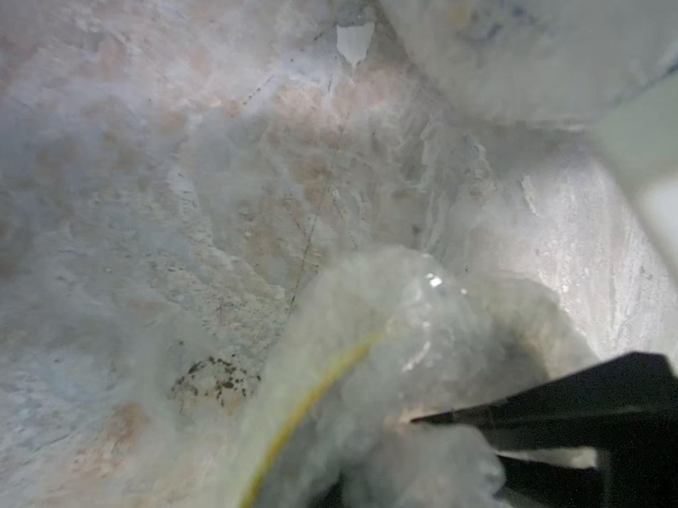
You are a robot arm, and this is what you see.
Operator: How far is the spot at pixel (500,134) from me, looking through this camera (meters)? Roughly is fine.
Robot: 0.16 m
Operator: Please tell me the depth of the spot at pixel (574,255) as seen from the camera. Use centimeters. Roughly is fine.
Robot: 19 cm
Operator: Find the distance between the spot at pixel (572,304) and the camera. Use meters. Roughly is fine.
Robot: 0.19 m
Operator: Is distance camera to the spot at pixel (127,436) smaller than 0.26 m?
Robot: Yes
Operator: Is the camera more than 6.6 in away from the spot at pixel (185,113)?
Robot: No
